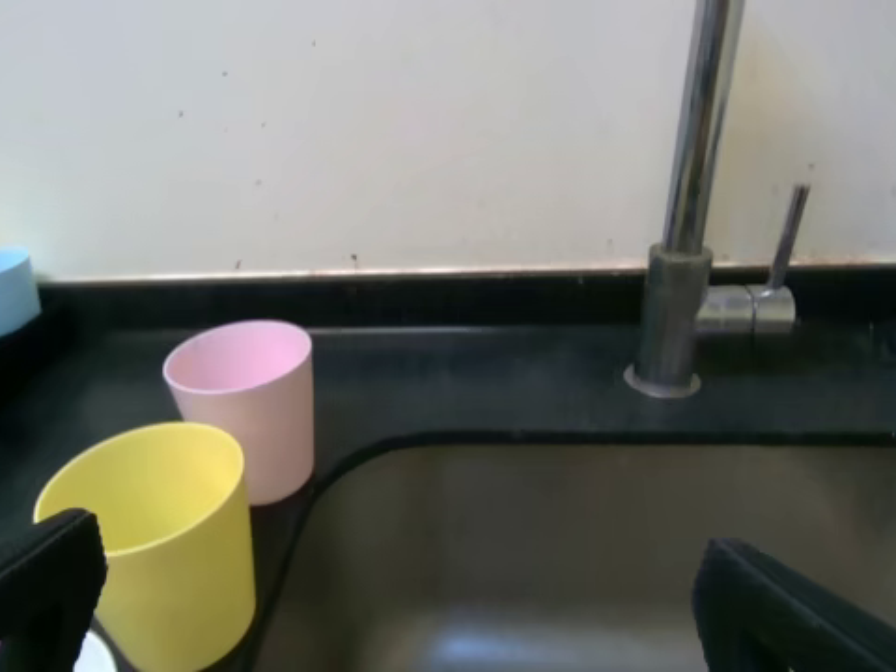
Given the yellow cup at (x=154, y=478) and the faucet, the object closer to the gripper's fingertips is the yellow cup.
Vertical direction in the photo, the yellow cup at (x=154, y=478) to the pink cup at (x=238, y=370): up.
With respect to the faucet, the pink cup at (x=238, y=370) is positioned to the left in the frame.
